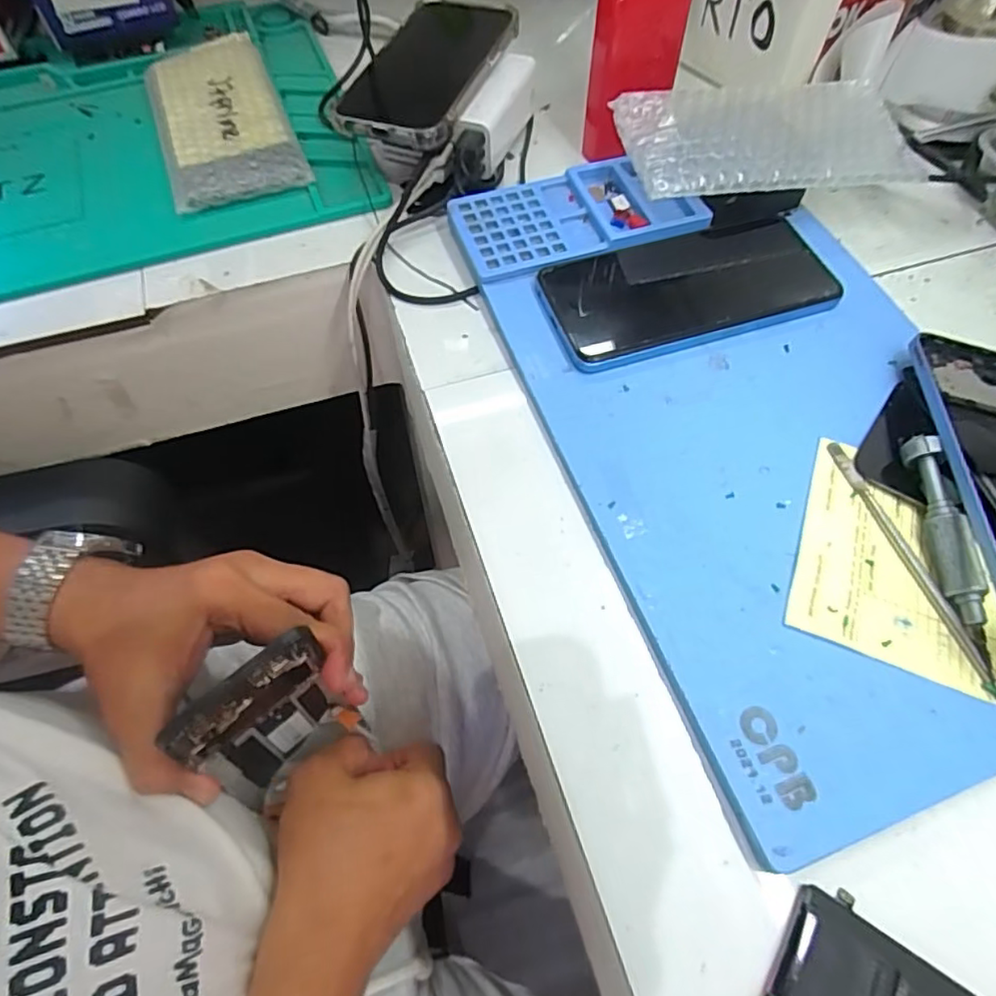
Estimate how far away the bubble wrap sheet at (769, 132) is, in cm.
36.7
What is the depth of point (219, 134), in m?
0.42
